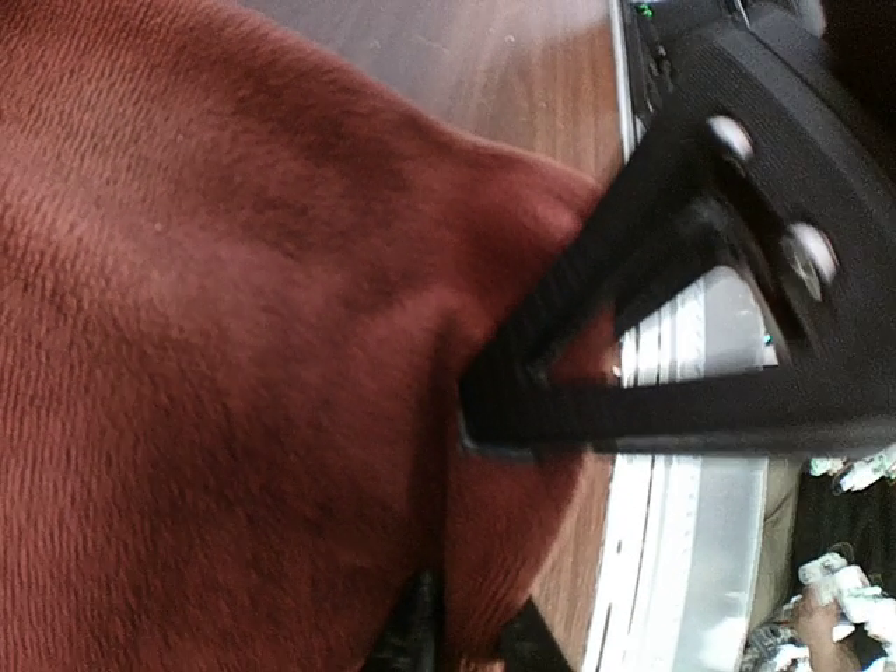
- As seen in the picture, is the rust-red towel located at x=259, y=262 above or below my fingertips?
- above
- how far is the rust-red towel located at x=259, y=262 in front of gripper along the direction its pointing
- about 7 millimeters
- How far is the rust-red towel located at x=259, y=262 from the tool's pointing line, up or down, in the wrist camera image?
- up by 70 millimeters
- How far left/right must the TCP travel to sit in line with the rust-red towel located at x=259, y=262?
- left by 33 millimeters
